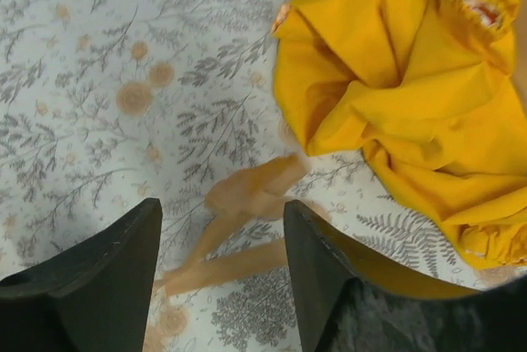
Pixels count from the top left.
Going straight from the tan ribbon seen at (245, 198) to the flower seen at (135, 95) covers 6.5 in.
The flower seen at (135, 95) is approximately 1.6 in in width.
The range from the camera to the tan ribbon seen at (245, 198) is 16.4 in.
